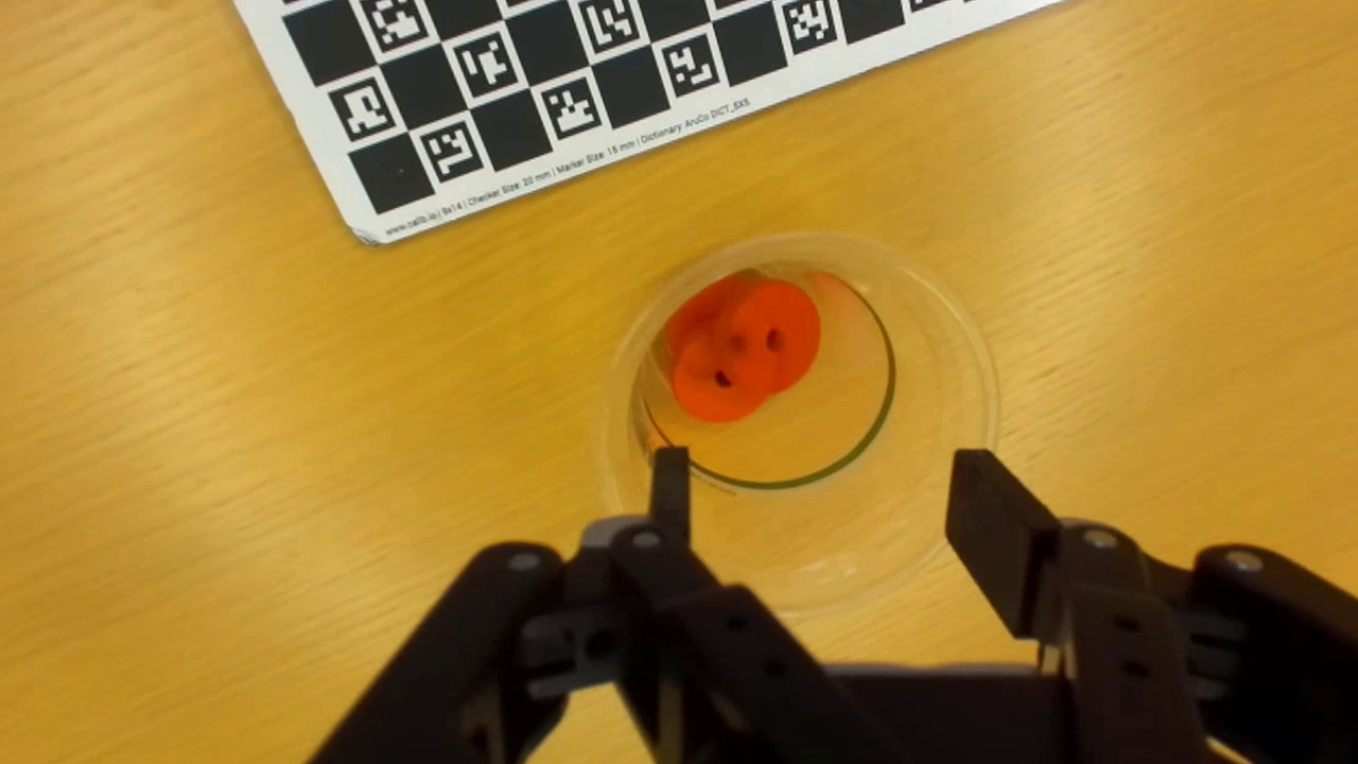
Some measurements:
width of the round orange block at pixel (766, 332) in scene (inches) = 1.5
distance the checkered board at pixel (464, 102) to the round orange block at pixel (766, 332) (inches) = 4.7
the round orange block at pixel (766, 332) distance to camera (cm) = 26.2
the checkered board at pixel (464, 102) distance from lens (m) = 0.240
